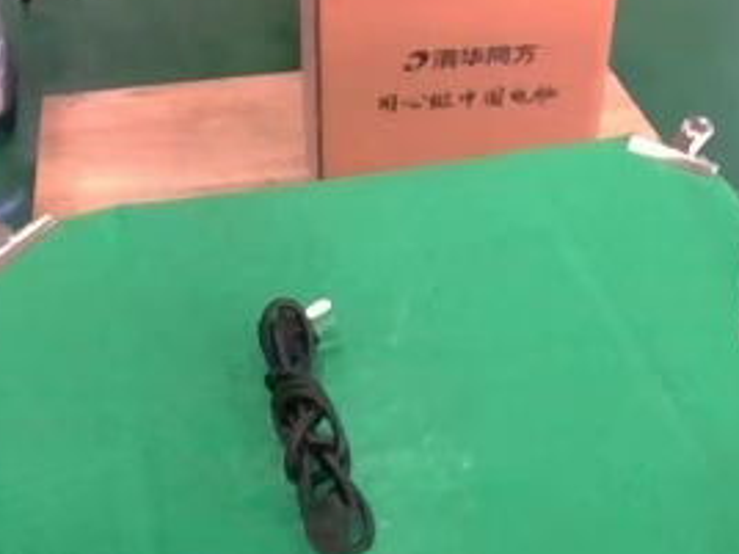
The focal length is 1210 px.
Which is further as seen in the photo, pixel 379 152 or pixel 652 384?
pixel 379 152

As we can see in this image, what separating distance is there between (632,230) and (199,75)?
1815 mm

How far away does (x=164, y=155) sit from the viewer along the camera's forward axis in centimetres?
228.6

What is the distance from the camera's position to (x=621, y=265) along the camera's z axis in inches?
35.80

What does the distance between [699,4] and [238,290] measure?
1.98m

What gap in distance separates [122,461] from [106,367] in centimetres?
8.9

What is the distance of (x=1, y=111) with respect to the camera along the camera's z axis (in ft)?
8.07

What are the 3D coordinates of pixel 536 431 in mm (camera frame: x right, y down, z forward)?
(104, 96, 782)

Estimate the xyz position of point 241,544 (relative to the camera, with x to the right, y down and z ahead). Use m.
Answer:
(-0.076, 0.154, 0.713)

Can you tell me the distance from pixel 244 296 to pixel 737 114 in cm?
163.1

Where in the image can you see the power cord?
(315,428)

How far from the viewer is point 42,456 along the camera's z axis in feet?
2.51

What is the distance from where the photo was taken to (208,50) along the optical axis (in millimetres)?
2710

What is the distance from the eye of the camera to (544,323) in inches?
33.99

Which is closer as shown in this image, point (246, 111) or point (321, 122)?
point (321, 122)

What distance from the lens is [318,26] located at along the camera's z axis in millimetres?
1663

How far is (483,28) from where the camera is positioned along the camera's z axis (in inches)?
67.02
